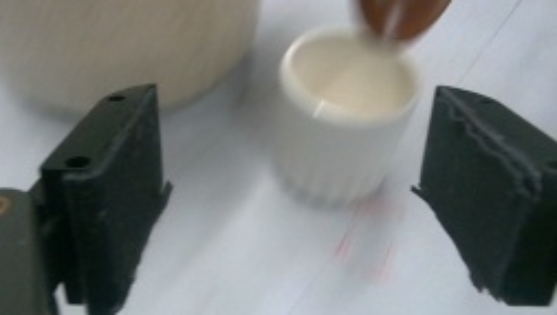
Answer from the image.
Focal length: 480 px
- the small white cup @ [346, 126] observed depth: 201mm
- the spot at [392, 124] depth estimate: 204mm
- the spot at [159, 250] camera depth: 230mm
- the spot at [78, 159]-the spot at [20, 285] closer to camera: the spot at [20, 285]
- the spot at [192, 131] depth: 279mm
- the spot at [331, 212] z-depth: 253mm
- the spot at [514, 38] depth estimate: 362mm
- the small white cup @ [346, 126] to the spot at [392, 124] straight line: 20mm
